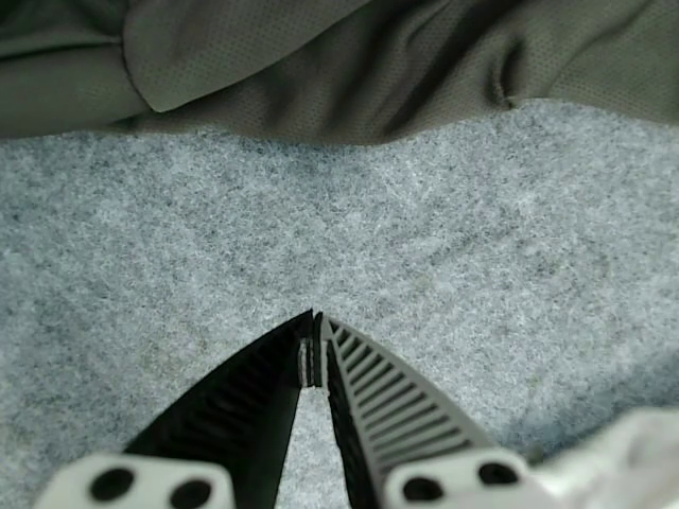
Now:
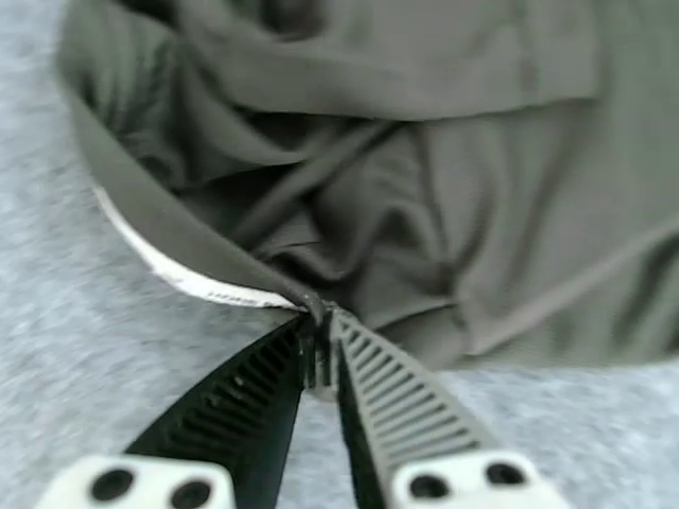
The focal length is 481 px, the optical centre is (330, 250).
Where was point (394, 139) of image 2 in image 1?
out of view
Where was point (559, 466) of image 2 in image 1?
[282, 238]
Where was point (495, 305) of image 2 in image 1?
[188, 58]
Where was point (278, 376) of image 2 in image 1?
on the gripper
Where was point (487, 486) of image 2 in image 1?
on the gripper
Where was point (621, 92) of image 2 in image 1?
out of view
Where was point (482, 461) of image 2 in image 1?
on the gripper
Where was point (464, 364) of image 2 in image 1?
[171, 125]
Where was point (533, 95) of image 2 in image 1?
out of view
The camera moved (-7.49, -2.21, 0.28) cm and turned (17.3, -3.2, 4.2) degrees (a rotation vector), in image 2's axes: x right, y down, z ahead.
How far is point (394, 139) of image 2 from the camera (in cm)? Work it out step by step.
Match in image 1: out of view, so can't triangulate
Depth by eye ≈ 13.4 cm
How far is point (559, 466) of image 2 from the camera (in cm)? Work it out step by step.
Match in image 1: (282, 238)
Lens distortion: small
Corrected for the turn = (282, 238) rotated by (-17.3, 3.2, -4.2) degrees = (313, 389)
Shift in x = 313 − 559 = -246 px
Pixels from centre = 313 − 330 = -17 px
Depth = (focal length × move right − pixels from centre × move ahead) ÷ shift = (481 × (-7.49) − (-17) × 0.28) ÷ (-246) = (-3602.69 − (-4.76)) ÷ (-246) = -3597.93 ÷ (-246) = 14.6 cm
